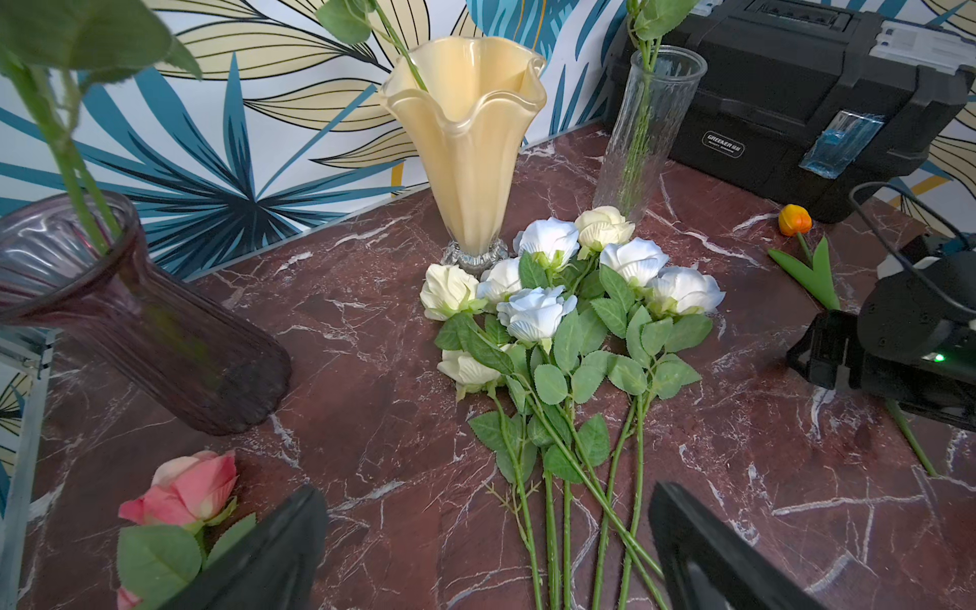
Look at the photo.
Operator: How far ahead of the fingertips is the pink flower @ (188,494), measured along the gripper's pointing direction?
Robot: 12.3 centimetres
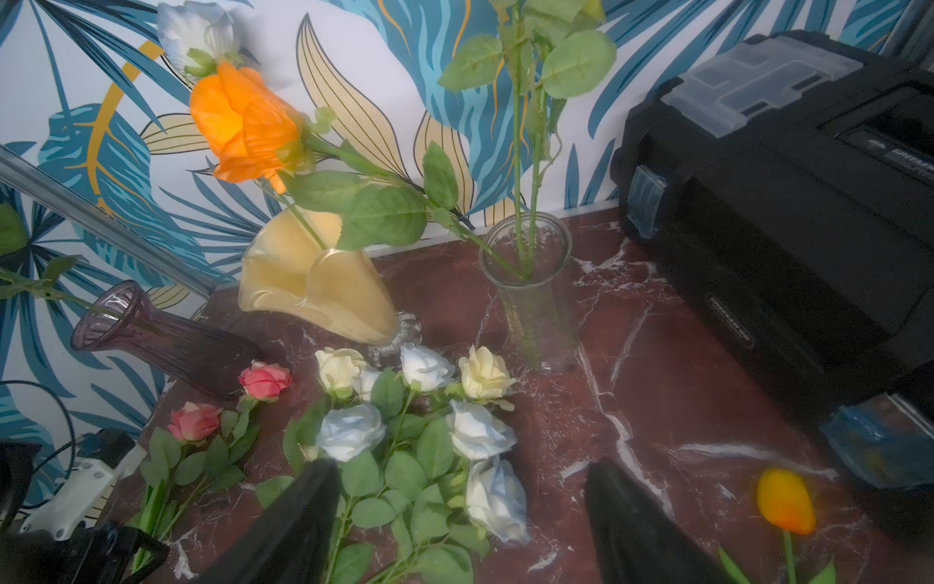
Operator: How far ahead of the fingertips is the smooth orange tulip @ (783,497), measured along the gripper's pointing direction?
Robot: 11.3 centimetres
